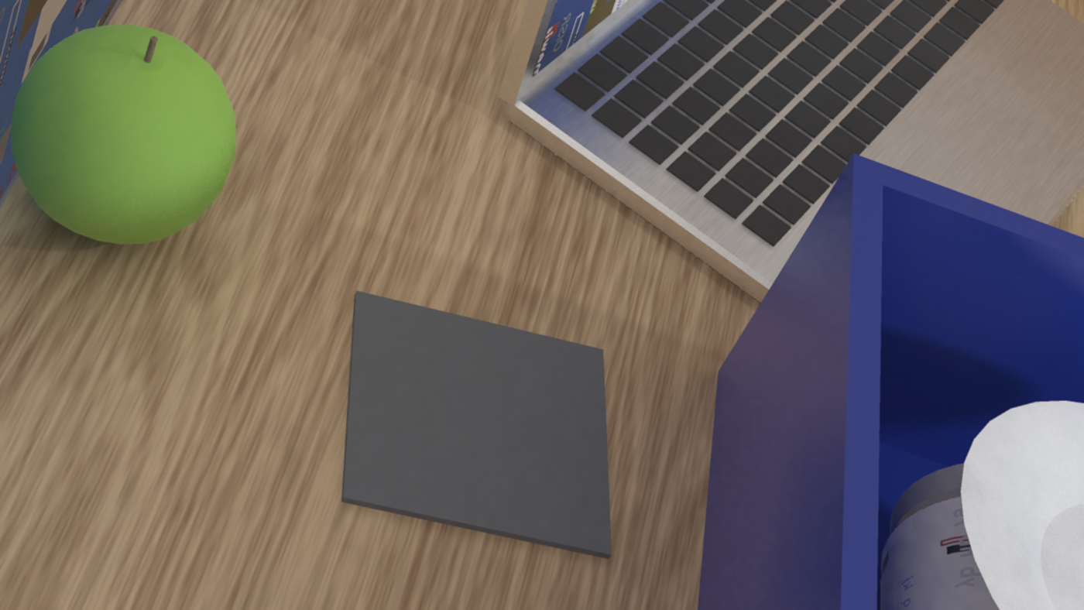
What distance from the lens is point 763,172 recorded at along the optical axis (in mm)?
946

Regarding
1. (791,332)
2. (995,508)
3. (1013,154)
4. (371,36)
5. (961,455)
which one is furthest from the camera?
(1013,154)

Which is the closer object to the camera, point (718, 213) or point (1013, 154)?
point (718, 213)

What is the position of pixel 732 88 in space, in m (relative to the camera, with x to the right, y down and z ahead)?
(0.082, -0.093, 0.976)

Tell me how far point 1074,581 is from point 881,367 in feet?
0.432

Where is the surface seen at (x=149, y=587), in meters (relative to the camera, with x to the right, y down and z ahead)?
(-0.123, 0.089, 0.717)

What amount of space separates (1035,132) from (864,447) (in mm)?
382

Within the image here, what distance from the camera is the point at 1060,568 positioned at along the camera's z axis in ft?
2.446

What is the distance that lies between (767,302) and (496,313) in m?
0.101

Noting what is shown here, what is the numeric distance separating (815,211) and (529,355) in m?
0.165

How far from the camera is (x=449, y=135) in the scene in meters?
0.911

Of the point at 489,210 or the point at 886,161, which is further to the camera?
the point at 886,161

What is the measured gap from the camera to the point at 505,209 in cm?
89.4

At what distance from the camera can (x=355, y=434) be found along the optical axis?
78.5 cm

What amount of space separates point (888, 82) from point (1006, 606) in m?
0.371

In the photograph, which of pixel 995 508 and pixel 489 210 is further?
pixel 489 210

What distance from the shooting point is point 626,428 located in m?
0.837

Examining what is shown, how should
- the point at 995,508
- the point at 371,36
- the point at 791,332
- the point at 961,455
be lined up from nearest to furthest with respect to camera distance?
1. the point at 995,508
2. the point at 791,332
3. the point at 961,455
4. the point at 371,36

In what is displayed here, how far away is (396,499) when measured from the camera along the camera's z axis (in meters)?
0.772

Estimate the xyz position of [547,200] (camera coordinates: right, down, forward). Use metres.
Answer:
(0.002, -0.041, 0.906)

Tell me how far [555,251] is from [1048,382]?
0.194 meters

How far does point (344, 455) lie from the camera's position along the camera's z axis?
780 mm

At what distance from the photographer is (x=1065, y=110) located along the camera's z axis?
1056 mm
